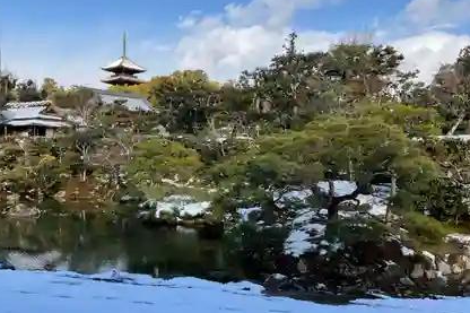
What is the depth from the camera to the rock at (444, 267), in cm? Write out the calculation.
Edge pixels: (441, 260), (441, 276)
Real size across the view: about 23.1 cm
Apparent size = 276 - 260 = 16 px
Focal length: about 540 px
Distance from the camera = focal length * real size / apparent size = 540 * 23.1 / 16 = 779.6 cm
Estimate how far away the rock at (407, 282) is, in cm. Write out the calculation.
Edge pixels: (399, 278), (415, 284)
Real size across the view: about 22.7 cm
Apparent size = sqrt((415 - 399)^2 + (284 - 278)^2) = 17 px
Distance from the camera = focal length * real size / apparent size = 540 * 22.7 / 17 = 721.1 cm
